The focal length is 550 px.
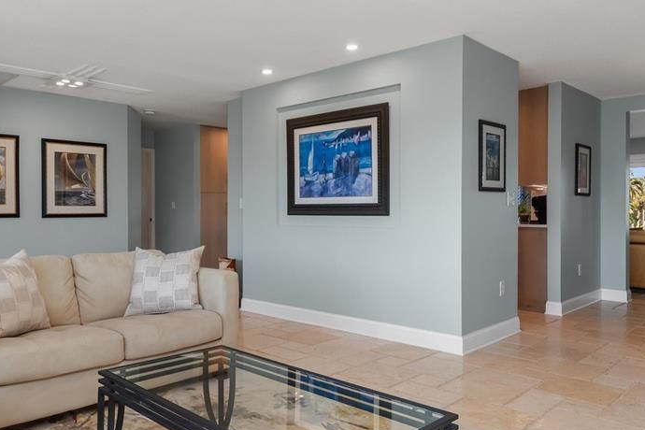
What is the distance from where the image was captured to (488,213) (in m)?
4.64

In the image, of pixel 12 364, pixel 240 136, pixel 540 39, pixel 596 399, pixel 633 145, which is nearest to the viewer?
pixel 12 364

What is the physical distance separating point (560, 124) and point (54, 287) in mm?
5162

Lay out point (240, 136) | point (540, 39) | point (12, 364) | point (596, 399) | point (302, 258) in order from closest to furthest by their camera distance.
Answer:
1. point (12, 364)
2. point (596, 399)
3. point (540, 39)
4. point (302, 258)
5. point (240, 136)

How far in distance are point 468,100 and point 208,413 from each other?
3.31 metres

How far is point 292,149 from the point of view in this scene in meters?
5.46

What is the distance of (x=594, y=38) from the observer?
433 centimetres

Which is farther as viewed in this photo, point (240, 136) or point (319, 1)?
point (240, 136)

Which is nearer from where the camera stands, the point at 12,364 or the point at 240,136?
the point at 12,364

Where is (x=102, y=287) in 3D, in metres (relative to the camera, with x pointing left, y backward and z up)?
(1.40, -3.39, -0.46)

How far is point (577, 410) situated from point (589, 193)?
4103mm

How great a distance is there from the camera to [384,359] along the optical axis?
13.5ft

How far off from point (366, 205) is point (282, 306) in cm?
155

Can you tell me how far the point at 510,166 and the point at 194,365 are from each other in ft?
11.7

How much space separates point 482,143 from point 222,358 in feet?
9.77

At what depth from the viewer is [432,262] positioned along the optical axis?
4445mm

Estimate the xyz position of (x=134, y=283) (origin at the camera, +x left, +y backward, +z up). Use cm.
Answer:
(122, -349, -45)

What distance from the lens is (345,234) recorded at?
5.06 meters

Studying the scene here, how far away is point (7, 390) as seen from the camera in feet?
8.23

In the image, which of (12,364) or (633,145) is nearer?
(12,364)

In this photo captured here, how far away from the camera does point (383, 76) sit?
15.5 feet

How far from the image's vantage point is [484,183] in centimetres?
456

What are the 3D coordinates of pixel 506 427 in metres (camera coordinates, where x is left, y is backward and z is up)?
(-0.93, -2.85, -1.08)
